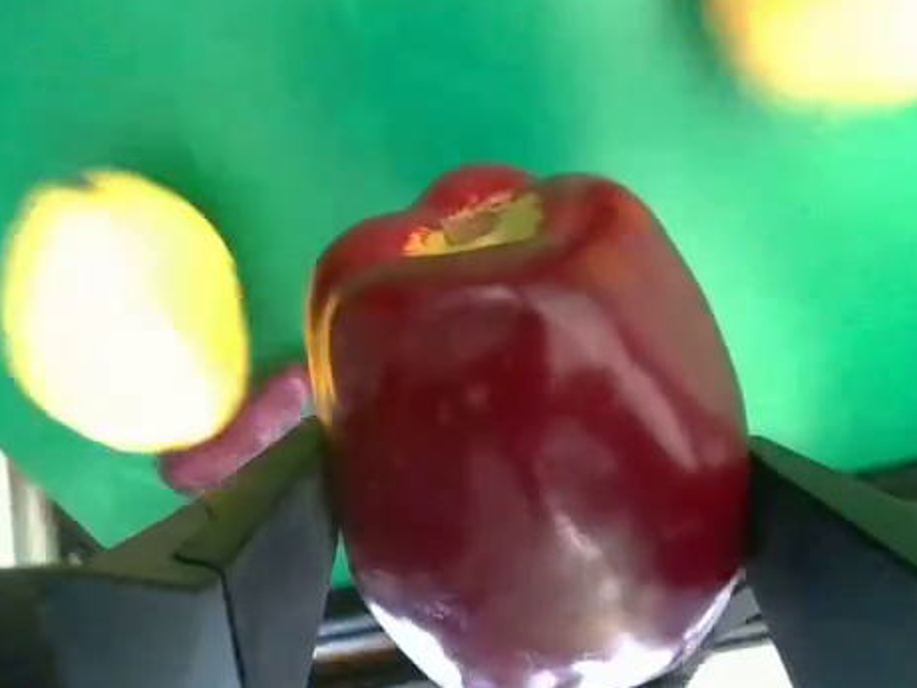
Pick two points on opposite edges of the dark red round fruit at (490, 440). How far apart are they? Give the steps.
Real span ≈ 5.7 cm
Endpoints: (333, 475), (737, 387)
Span in the image = √((737 - 333)² + (475 - 387)²) = 413 px
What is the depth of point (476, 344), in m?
0.074
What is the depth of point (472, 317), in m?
0.074
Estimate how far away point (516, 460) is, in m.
0.076
